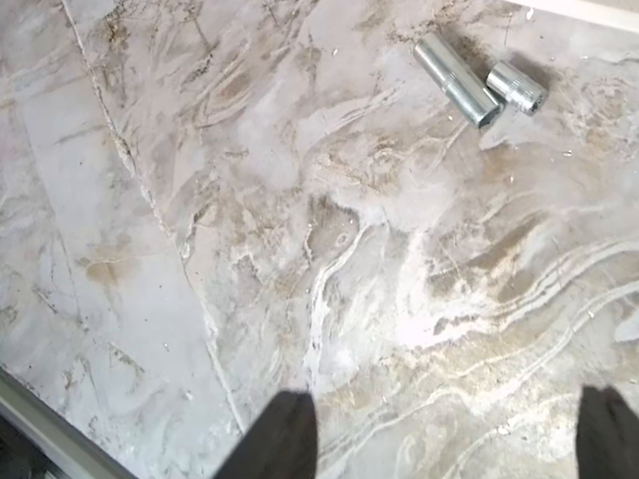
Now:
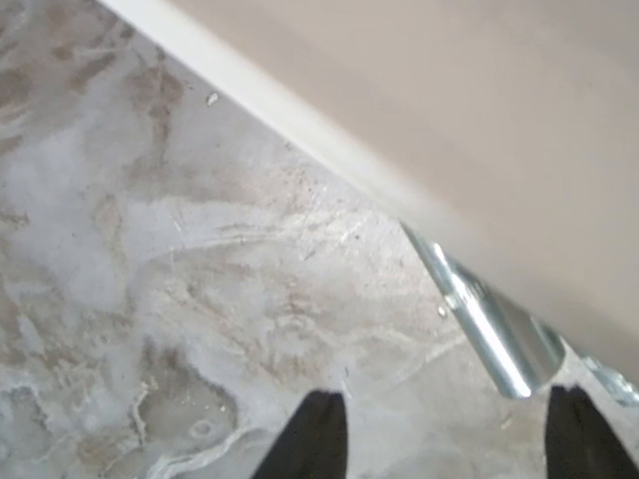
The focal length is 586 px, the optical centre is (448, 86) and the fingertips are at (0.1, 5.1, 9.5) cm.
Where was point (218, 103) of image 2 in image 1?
[338, 53]
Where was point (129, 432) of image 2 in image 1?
[303, 259]
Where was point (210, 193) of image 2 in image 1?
[337, 100]
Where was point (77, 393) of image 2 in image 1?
[274, 246]
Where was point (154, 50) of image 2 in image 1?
[308, 38]
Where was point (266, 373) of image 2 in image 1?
[371, 189]
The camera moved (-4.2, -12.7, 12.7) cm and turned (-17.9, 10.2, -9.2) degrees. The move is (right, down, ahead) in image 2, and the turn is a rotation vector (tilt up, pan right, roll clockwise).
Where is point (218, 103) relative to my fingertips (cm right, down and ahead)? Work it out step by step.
Same point in image 1: (338, 53)
Lens distortion: small
Without the rotation = (338, 53) rotated by (17.9, -10.2, 9.2) degrees = (235, -177)
Parallax in y = -177 - 103 = -280 px
Pixels from centre = -177 - 86 = -263 px
Depth = (focal length * move down - pixels from centre * move ahead) / parallax = (586 * (-12.7) - (-263) * 12.7) / (-280) = (-7442.2 - (-3340.1)) / (-280) = -4102.1 / (-280) = 14.7 cm
Right of the camera = (x - centre x) * depth / focal length = (218 - 448) * 14.7 / 586 = -5.8 cm
Down from the camera = (y - centre y) * depth / focal length = (103 - 86) * 14.7 / 586 = 0.4 cm
From the fingertips = (right, down, depth) - fingertips = (-5.8, 0.4, 14.7) - (0.1, 5.1, 9.5) = (-5.9, -4.7, 5.2) cm
Would the fingertips close on that exact spot? no
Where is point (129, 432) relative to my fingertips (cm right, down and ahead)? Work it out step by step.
Same point in image 1: (303, 259)
Lens distortion: small
Without the rotation = (303, 259) rotated by (17.9, -10.2, 9.2) degrees = (181, 42)
Parallax in y = 42 - 432 = -390 px
Pixels from centre = 42 - 86 = -44 px
Depth = (focal length * move down - pixels from centre * move ahead) / parallax = (586 * (-12.7) - (-44) * 12.7) / (-390) = (-7442.2 - (-558.8)) / (-390) = -6883.4 / (-390) = 17.6 cm
Right of the camera ≈ -9.6 cm
Down from the camera ≈ 9.7 cm
From the fingertips = (right, down, depth) - fingertips = (-9.6, 9.7, 17.6) - (0.1, 5.1, 9.5) = (-9.7, 4.6, 8.1) cm
Would the fingertips close on that exact spot? no
